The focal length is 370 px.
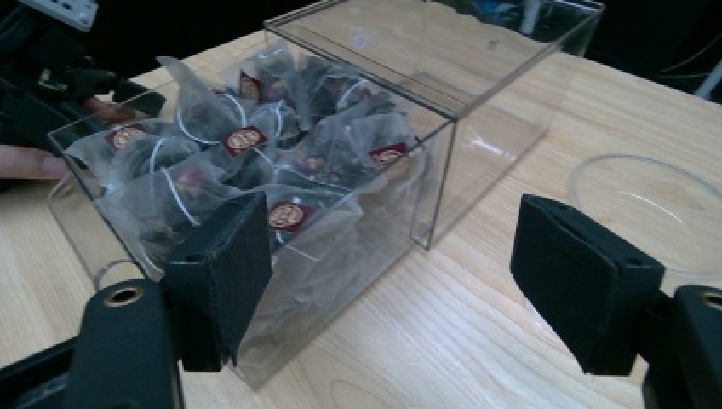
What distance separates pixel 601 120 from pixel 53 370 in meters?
0.429

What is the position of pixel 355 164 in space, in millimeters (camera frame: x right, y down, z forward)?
(-3, -19, 180)

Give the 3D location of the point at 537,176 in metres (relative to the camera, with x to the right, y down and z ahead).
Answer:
(0.147, -0.023, 0.307)

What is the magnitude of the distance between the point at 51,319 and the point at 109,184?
11.0 centimetres

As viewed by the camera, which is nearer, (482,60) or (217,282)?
(217,282)

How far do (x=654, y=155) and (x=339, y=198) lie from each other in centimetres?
31.2

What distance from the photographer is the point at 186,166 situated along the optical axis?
17.1cm

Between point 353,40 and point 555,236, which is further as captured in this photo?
point 353,40

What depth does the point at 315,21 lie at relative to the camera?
0.276 meters

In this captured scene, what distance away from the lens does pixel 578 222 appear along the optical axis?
82 millimetres

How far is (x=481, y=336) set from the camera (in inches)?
8.54

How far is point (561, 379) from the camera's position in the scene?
201 mm

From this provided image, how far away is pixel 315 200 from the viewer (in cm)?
17.3

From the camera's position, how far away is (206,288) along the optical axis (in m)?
0.067

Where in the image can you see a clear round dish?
(651, 208)

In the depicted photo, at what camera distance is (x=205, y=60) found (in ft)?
1.461

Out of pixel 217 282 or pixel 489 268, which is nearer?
pixel 217 282

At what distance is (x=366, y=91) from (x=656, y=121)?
1.062 feet
